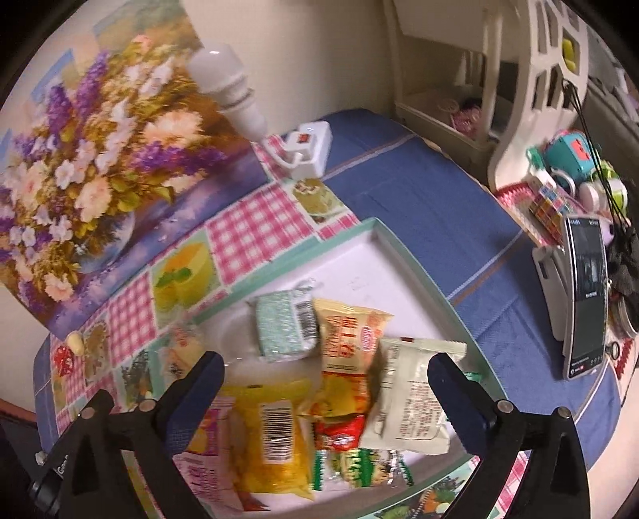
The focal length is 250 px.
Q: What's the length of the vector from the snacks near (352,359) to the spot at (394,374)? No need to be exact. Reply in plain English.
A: About 0.03 meters apart.
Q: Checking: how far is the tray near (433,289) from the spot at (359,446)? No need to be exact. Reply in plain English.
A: About 0.14 meters.
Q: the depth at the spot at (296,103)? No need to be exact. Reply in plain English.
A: 0.36 meters, roughly.
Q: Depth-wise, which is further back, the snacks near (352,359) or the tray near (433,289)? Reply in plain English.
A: The tray, by depth.
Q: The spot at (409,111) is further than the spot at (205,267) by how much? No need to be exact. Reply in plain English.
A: My estimate is 0.08 meters.
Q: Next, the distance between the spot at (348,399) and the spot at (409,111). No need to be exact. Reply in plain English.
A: That's roughly 0.48 meters.
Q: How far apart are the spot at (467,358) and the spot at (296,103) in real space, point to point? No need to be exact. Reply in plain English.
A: About 0.46 meters.
